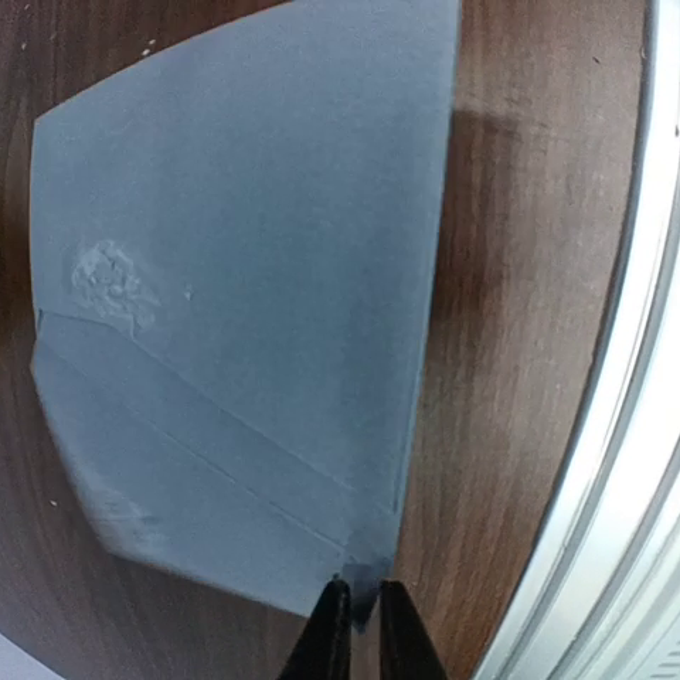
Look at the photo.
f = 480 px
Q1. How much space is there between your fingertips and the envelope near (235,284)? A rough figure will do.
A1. about 0.13 m

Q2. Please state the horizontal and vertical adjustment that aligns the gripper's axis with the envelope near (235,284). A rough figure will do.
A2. 0.05 m to the left, then 0.04 m up

